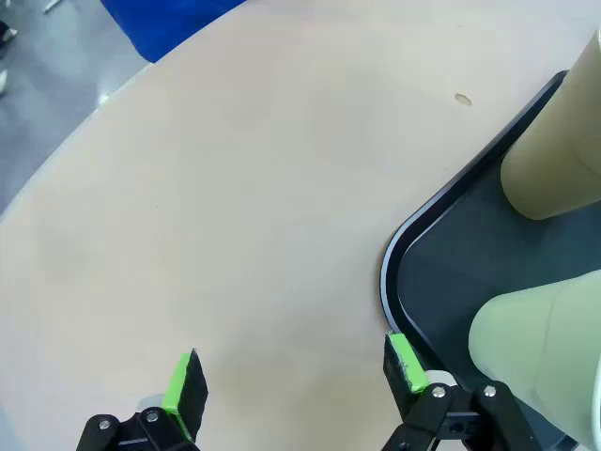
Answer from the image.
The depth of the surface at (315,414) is 21.0 centimeters.
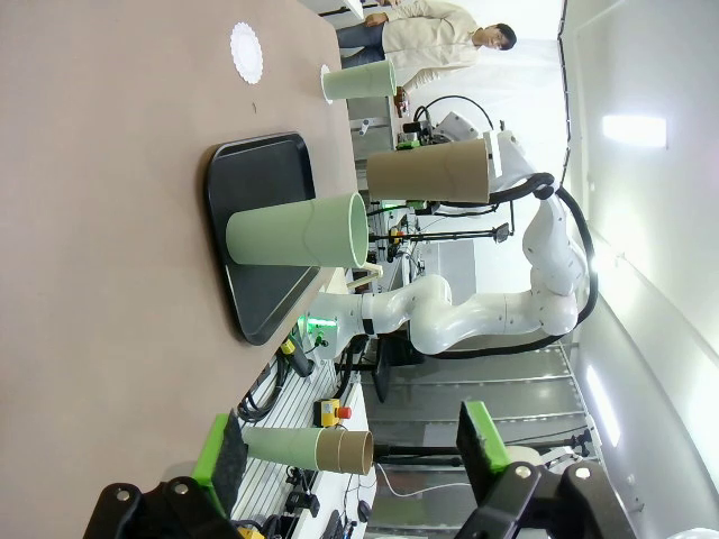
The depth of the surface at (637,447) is 234.3 centimeters.
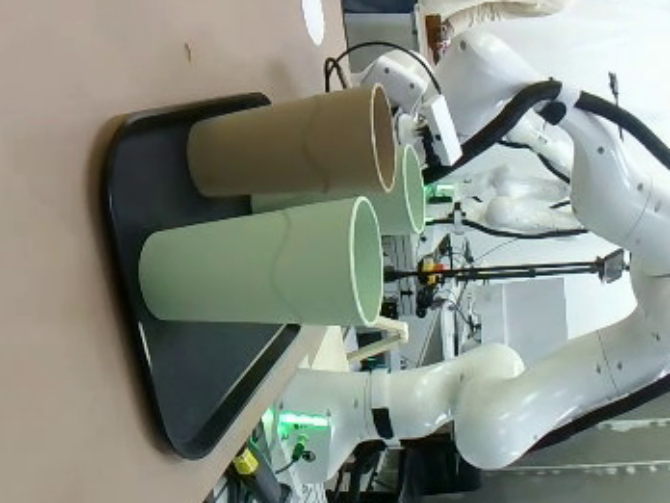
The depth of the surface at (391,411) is 100.8 centimeters.
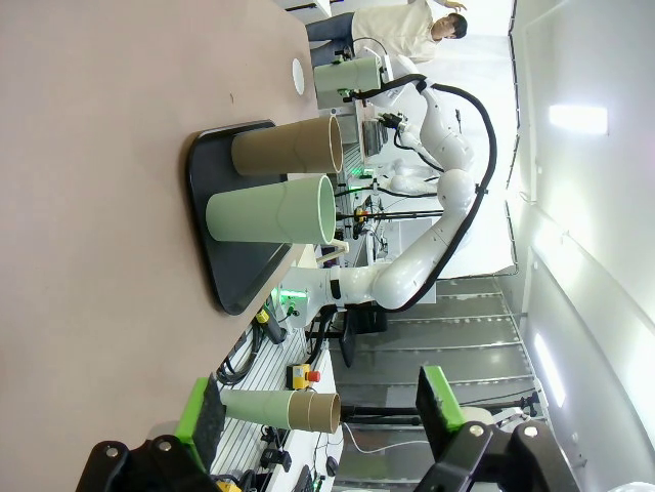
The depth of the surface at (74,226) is 26.3 centimeters.
